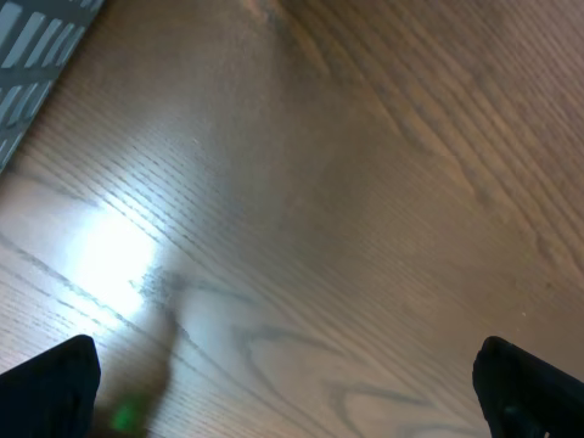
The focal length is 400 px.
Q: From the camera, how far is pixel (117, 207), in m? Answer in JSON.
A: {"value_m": 0.298}
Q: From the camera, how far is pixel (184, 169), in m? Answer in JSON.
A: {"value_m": 0.297}
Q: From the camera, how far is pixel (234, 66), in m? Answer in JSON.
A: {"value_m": 0.281}
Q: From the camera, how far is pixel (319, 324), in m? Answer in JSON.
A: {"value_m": 0.356}
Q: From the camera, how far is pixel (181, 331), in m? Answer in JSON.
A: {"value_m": 0.338}
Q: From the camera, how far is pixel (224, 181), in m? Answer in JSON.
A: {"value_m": 0.304}
